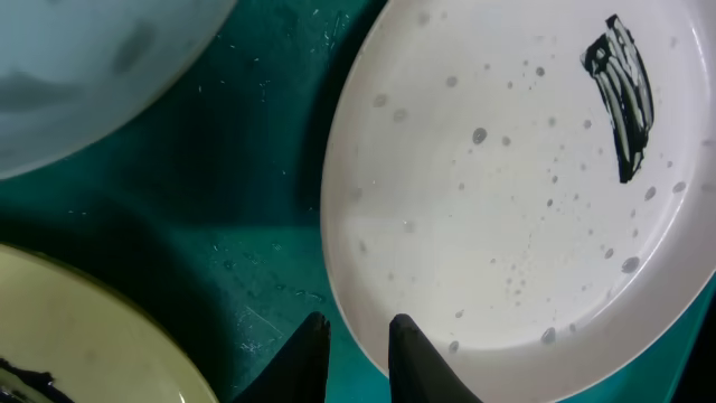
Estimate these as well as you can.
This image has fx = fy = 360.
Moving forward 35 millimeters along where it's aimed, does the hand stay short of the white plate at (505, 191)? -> yes
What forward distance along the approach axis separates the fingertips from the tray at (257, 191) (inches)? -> 1.4
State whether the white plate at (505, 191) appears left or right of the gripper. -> right
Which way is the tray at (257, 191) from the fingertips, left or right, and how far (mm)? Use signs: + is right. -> -32
